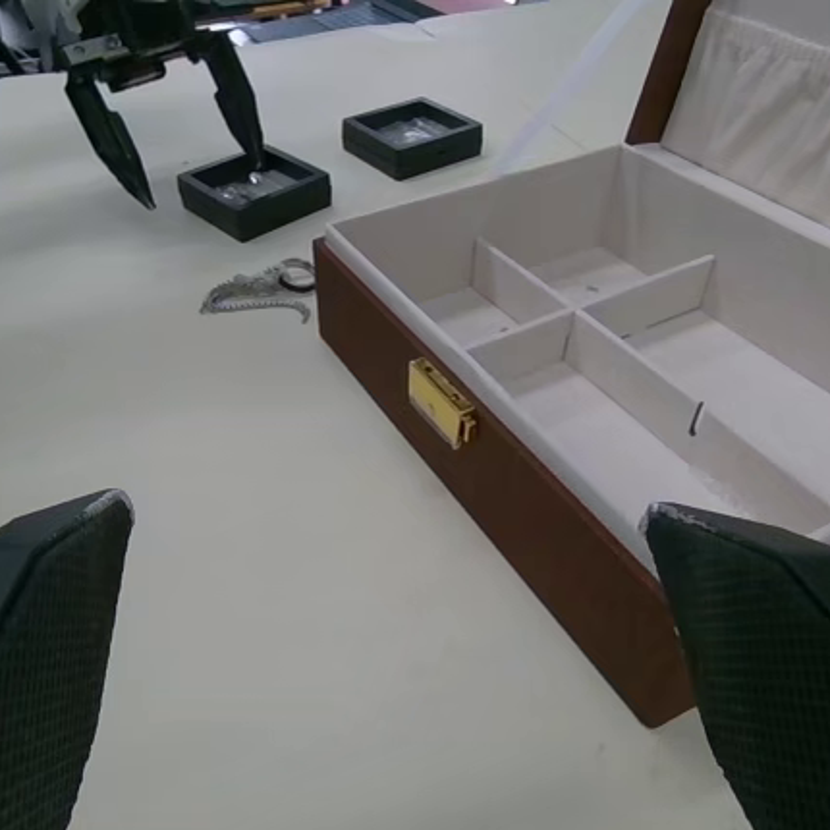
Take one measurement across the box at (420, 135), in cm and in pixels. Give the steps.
Real size ≈ 8.1 cm
Edges: (354, 154), (473, 121)
Size in the image = √((473 - 354)² + (154 - 121)²) = 123 px
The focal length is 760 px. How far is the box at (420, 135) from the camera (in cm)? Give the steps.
Depth = focal length · real size / size in the image = 760 · 8.1 / 123 = 50.0 cm
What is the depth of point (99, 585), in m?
0.089
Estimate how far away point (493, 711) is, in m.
0.217
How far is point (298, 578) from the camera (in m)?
0.255
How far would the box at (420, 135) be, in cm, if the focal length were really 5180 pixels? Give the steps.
Depth = focal length · real size / size in the image = 5180 · 8.1 / 123 = 341.1 cm
